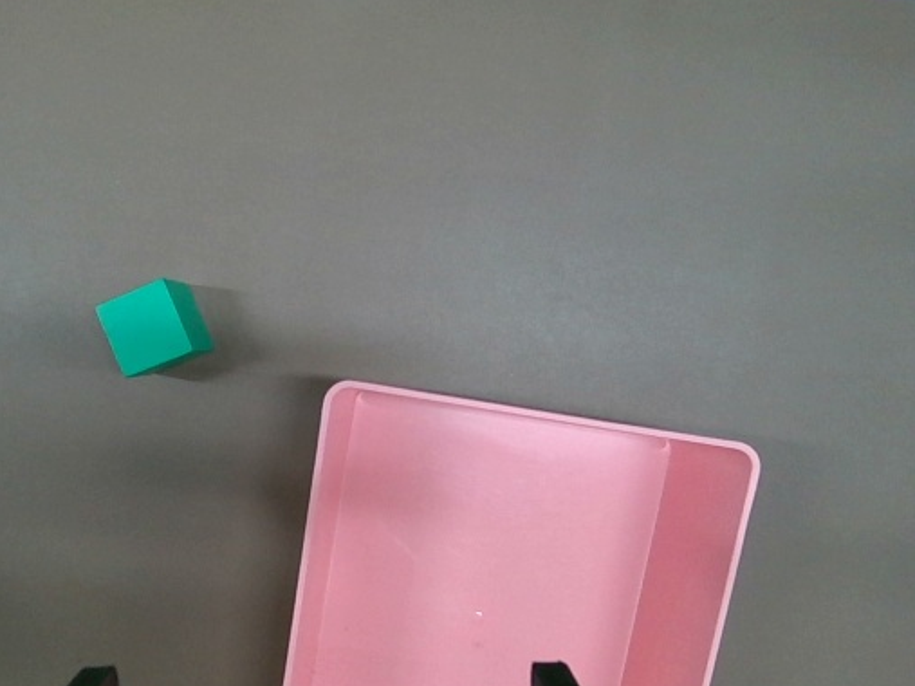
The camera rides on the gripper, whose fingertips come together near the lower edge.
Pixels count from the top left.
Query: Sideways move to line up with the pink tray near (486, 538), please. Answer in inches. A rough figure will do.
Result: 4 inches right, approximately.
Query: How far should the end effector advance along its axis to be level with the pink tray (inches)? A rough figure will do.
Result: 13 inches more.
